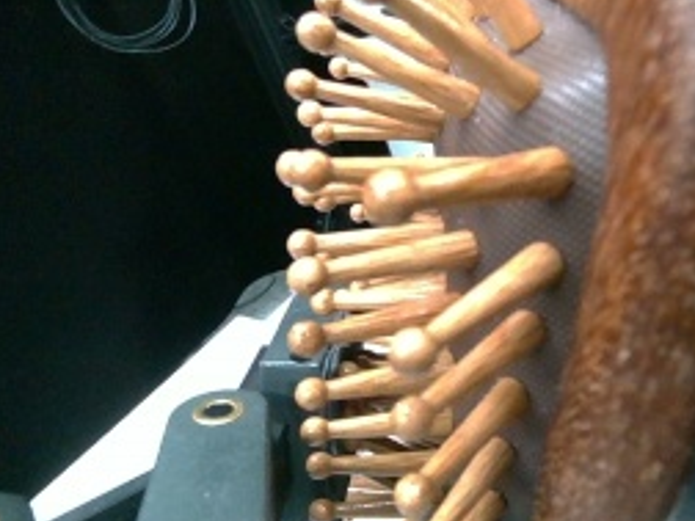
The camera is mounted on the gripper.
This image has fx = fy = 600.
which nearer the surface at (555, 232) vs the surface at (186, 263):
the surface at (555, 232)
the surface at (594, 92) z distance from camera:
5.8 centimetres
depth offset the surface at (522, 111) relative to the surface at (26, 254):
-112.2 centimetres
